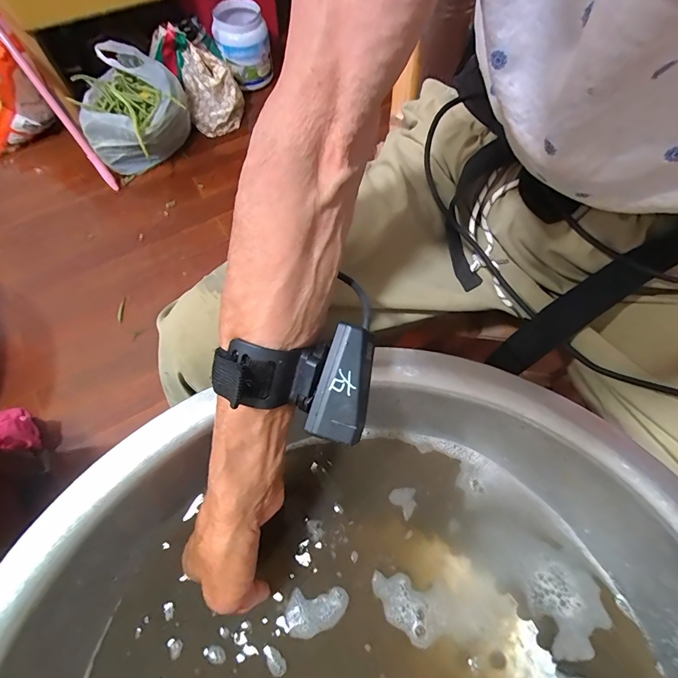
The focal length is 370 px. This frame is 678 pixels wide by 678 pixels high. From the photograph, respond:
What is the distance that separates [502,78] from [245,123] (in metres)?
0.99

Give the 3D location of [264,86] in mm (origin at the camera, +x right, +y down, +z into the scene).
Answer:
(-210, -707, 1034)

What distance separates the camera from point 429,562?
0.932ft

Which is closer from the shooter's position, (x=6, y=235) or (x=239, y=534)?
(x=239, y=534)

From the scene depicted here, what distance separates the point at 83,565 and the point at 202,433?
0.338 ft

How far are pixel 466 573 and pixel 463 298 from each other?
0.744 ft

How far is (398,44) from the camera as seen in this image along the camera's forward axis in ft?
0.51

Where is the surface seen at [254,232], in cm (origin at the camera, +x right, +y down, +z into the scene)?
(-4.3, -5.4, 18.7)

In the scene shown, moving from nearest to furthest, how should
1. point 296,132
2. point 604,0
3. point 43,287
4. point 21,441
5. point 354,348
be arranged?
point 604,0, point 296,132, point 354,348, point 21,441, point 43,287

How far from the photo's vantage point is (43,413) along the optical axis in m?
0.67

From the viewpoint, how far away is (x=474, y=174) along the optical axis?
1.099 feet

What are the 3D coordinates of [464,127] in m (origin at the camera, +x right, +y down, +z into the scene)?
(0.119, -0.201, 0.352)

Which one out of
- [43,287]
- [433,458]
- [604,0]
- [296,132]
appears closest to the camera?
[604,0]

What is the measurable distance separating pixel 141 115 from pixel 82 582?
3.151 ft

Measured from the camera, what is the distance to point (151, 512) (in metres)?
0.26

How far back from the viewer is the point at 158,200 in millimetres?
866

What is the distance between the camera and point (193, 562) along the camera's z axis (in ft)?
0.75

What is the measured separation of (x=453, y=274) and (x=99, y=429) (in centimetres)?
64.2

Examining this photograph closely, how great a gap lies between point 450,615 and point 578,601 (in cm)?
9.6

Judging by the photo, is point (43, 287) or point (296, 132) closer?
point (296, 132)

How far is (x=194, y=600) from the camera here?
0.878 ft

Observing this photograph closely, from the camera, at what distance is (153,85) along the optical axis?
88.2cm

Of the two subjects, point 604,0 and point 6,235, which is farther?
point 6,235
